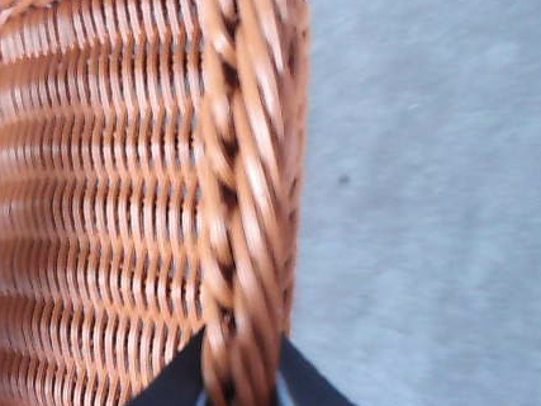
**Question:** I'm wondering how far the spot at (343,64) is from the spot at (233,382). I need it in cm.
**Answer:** 21.3 cm

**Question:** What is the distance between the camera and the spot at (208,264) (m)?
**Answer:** 0.095 m

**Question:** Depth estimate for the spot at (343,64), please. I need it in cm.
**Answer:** 27.9 cm

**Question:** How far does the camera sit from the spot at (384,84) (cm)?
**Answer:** 26.9 cm

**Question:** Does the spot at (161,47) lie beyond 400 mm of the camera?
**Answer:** No

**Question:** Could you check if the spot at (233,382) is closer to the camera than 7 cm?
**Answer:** No

